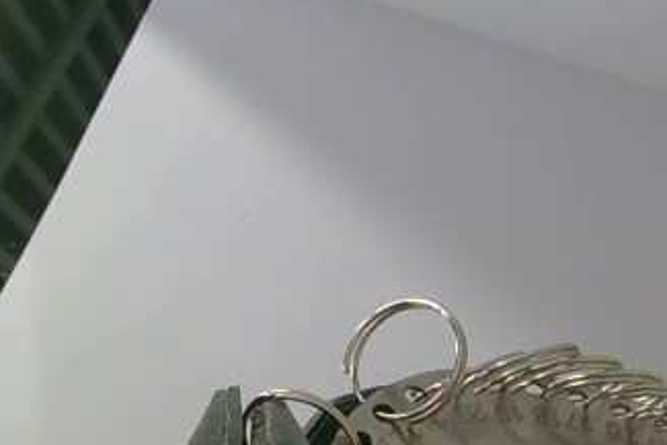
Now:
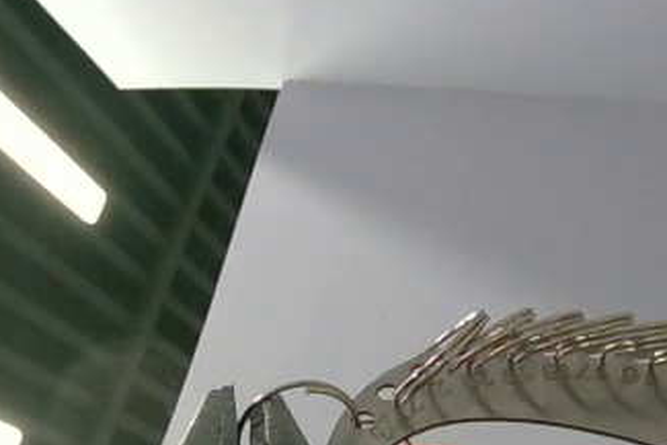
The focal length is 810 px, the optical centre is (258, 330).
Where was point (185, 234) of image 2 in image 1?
[49, 91]
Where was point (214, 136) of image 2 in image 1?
out of view
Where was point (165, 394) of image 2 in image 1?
[2, 255]
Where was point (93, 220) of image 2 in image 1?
out of view
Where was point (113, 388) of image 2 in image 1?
out of view
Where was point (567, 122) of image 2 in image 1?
[460, 58]
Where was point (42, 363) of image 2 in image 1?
out of view
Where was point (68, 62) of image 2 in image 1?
out of view
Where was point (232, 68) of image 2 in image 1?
out of view
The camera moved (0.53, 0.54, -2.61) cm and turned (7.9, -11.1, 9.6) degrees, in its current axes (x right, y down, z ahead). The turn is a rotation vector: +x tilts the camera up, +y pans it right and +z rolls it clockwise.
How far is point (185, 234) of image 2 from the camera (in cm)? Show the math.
In image 1: (49, 91)
Lens distortion: small
Corrected for the turn = (49, 91) rotated by (-7.9, 11.1, -9.6) degrees = (188, 237)
Shift in x = 188 − 185 = 3 px, too small to triangulate
Depth by eye ≈ 270.1 cm
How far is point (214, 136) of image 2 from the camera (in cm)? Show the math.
In image 1: out of view, so can't triangulate
Depth by eye ≈ 277.1 cm
